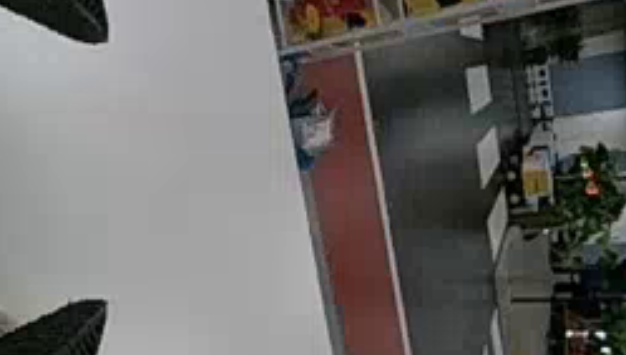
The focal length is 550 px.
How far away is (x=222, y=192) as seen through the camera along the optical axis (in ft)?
1.44

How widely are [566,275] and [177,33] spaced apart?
9.74m

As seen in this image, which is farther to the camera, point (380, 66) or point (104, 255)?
point (380, 66)

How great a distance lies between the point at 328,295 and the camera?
97.91 inches

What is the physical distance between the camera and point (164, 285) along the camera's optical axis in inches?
14.52

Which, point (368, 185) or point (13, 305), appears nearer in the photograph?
point (13, 305)

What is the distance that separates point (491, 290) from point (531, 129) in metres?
4.96

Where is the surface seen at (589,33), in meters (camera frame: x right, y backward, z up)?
(5.607, -10.876, 2.909)

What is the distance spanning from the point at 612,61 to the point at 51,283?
1160.4 cm

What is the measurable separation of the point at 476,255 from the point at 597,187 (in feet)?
13.97

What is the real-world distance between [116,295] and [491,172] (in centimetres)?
722.9

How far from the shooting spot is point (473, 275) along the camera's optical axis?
543.8 cm

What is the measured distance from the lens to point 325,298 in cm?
246.3

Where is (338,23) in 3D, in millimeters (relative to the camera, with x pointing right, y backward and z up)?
(87, -1862, 527)

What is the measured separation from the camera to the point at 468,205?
18.303 feet

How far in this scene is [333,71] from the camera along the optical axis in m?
2.81

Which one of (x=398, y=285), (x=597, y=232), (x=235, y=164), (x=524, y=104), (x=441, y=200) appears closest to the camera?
(x=235, y=164)

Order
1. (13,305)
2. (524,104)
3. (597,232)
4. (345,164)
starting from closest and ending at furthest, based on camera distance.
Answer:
(13,305) → (345,164) → (597,232) → (524,104)

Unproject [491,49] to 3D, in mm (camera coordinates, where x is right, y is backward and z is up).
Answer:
(2682, -8110, 1928)

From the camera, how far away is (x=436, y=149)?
459.3 centimetres

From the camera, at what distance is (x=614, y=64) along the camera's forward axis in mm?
10075

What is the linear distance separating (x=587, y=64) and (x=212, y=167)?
37.207 feet

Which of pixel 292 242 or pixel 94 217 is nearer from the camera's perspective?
pixel 94 217
